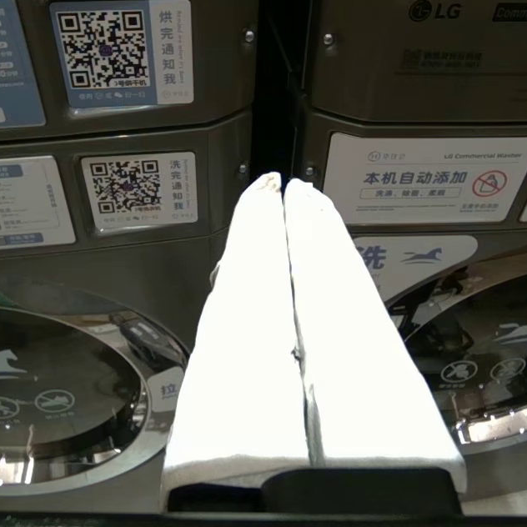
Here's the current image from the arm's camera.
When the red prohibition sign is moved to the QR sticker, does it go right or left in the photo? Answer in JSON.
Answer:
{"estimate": "left"}
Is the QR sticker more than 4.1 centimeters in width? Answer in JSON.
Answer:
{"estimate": true}
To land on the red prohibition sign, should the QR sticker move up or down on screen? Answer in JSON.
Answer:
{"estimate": "down"}
